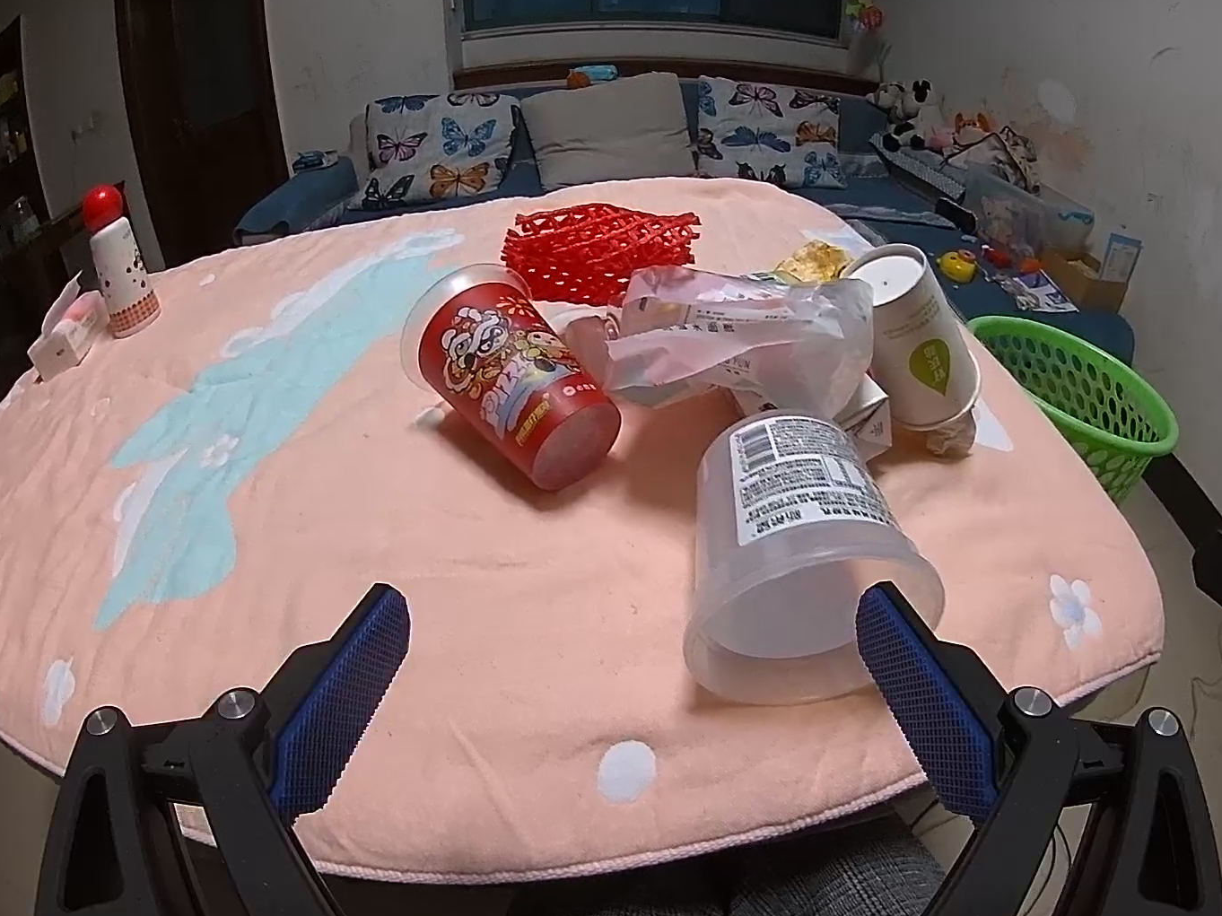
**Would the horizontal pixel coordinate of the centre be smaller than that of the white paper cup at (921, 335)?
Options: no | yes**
yes

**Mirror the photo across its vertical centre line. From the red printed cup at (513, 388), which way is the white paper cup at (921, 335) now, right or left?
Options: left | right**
left

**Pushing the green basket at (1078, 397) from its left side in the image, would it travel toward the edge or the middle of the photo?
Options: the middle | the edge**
the edge

